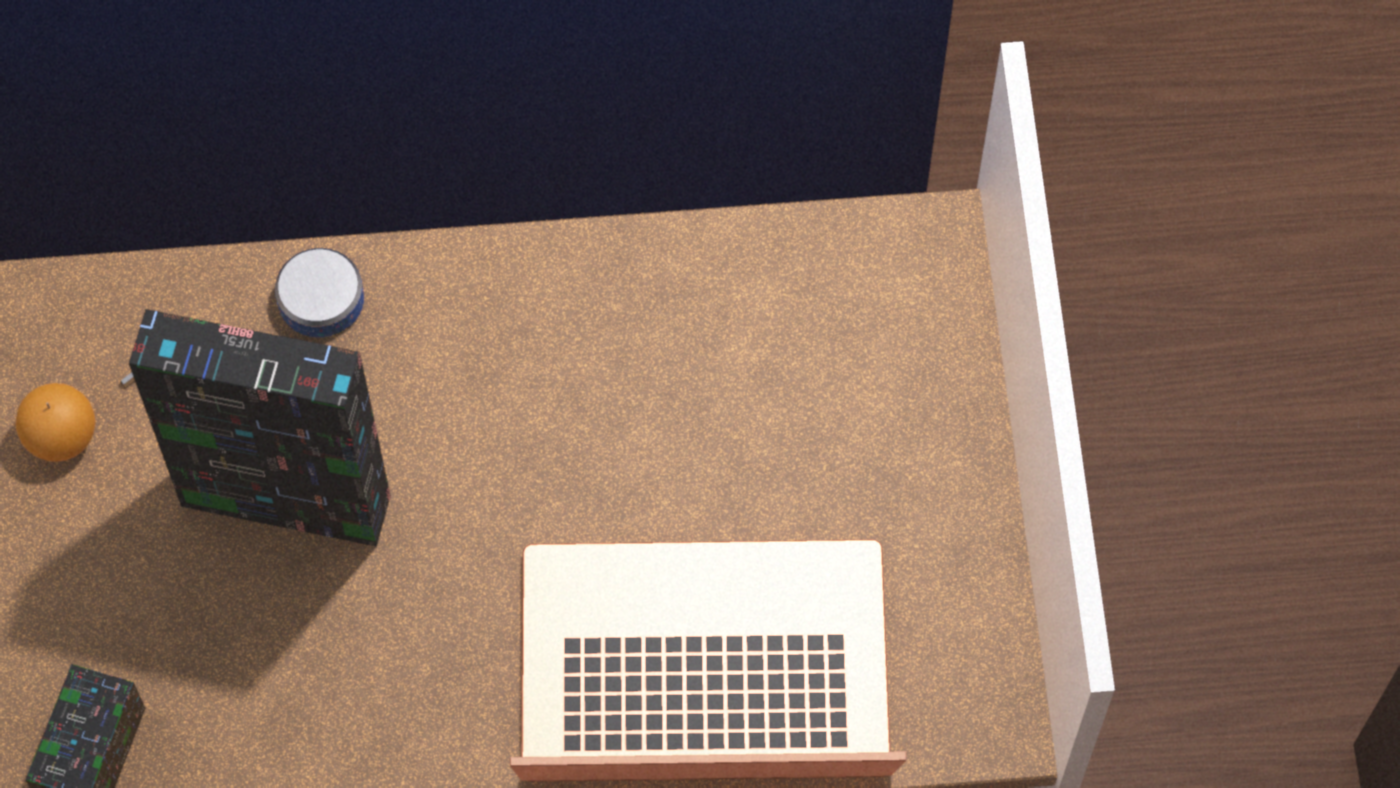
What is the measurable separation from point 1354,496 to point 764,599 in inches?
46.56

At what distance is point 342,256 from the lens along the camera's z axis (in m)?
3.295

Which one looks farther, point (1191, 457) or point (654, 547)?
point (1191, 457)

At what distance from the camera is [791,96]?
12.454ft

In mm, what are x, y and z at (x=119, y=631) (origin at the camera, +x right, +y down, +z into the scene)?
(-547, 224, 3174)

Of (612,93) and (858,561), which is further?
(612,93)

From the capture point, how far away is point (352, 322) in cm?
329.7

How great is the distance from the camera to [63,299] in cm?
331.4

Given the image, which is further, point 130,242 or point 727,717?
point 130,242

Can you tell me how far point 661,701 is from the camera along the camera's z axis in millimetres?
3134

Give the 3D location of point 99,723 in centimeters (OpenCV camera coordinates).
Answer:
(-54.5, 29.9, 305.7)

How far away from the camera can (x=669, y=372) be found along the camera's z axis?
3.284 meters

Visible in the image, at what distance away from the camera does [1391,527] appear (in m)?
4.083

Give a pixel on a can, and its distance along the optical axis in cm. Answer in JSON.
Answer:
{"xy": [319, 292], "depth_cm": 327.9}

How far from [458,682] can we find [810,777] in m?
0.342

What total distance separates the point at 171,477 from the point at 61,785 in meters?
0.311

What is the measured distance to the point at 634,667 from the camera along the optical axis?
3.147m

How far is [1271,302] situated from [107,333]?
158.1 centimetres
